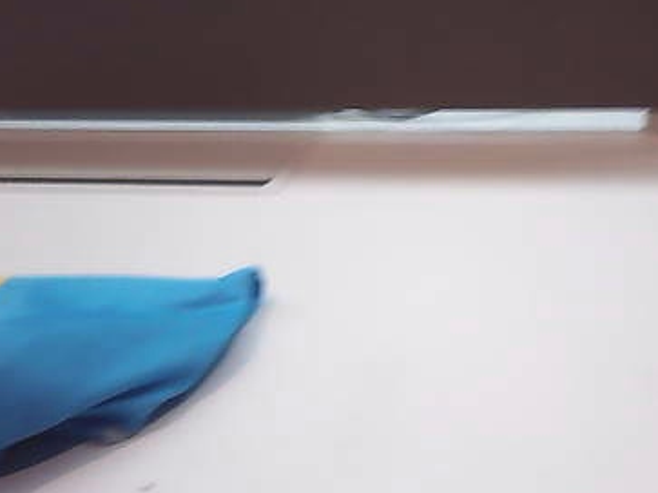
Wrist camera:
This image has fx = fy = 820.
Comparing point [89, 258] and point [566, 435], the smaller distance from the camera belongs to point [566, 435].
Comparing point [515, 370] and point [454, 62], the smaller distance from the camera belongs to point [515, 370].
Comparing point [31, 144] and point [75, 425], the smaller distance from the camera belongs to point [75, 425].
